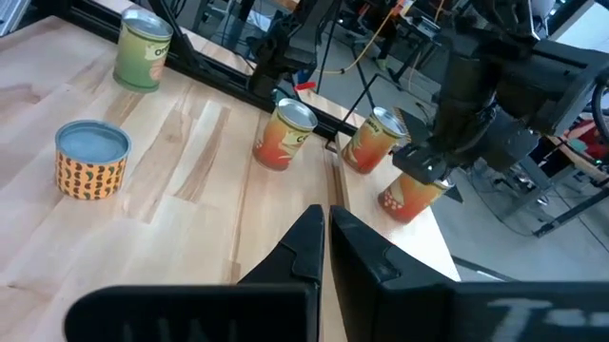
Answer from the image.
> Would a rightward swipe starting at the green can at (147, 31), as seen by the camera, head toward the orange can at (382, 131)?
yes
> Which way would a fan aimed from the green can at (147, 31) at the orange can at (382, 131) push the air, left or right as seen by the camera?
right
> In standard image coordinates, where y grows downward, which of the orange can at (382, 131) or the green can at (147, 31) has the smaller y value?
the green can
